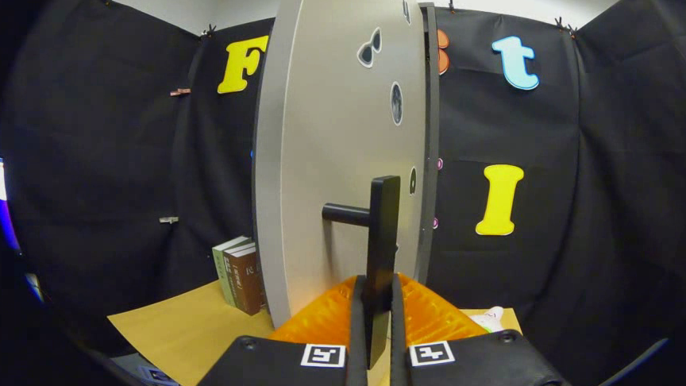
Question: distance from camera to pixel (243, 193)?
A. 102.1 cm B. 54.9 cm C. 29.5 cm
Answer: A. 102.1 cm

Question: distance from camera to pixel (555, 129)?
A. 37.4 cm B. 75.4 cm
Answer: B. 75.4 cm

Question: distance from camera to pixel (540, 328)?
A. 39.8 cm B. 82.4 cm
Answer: B. 82.4 cm

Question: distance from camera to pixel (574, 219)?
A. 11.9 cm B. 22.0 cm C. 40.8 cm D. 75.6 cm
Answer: D. 75.6 cm

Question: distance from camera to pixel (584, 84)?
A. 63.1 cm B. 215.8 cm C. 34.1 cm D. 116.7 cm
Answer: A. 63.1 cm

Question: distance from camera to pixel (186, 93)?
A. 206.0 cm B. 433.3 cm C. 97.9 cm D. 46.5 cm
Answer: C. 97.9 cm

